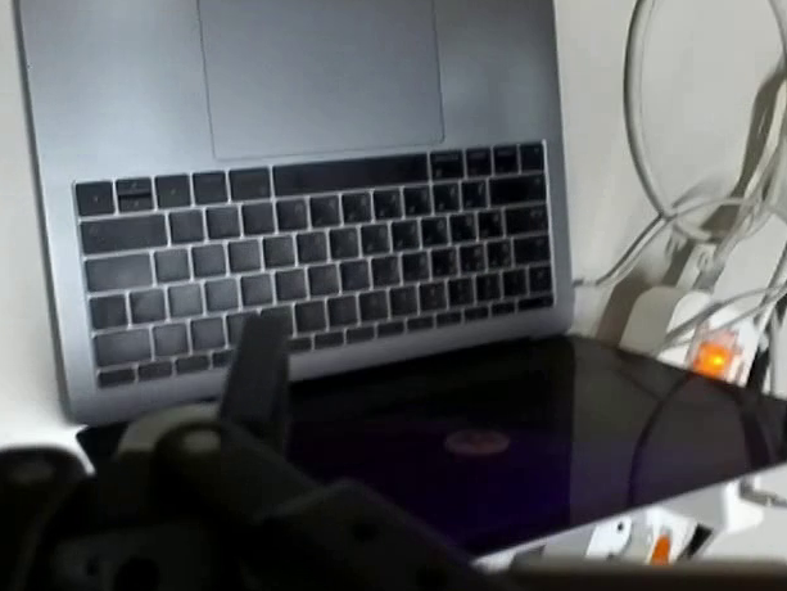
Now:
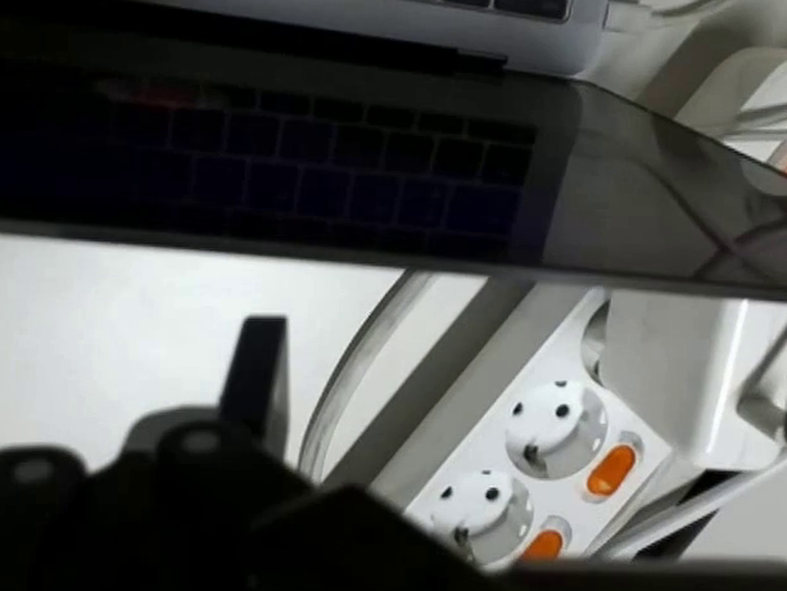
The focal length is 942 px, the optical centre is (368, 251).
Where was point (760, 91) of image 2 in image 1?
[672, 321]
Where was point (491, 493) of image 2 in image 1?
out of view
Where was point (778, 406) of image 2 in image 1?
[755, 491]
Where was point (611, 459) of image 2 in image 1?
[655, 548]
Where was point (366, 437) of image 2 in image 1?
hidden
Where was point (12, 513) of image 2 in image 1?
on the gripper
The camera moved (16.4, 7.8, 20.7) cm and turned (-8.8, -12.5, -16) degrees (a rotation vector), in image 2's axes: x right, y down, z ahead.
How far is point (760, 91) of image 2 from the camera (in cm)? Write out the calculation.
Match in image 1: (672, 321)
Lens distortion: small
With the camera's turn undone = (672, 321) rotated by (8.8, 12.5, 16) degrees = (900, 296)
Shift in y = 296 - 91 = 205 px
Pixels from centre = 296 - 251 = 45 px
Depth = (focal length · move down - pixels from centre · move ahead) / shift = (942 · 7.8 - 45 · 20.7) / 205 = (7347.6 - 931.5) / 205 = 6416.1 / 205 = 31.3 cm
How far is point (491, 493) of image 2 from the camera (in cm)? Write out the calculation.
Match in image 1: out of view, so can't triangulate
Depth by eye ≈ 35.2 cm
